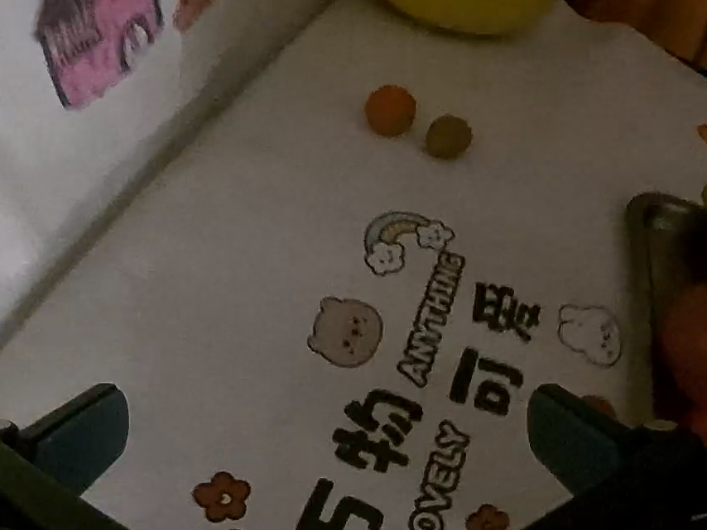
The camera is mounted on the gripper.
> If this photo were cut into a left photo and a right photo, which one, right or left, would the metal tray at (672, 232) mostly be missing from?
left
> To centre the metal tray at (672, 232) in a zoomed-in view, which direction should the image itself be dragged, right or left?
left
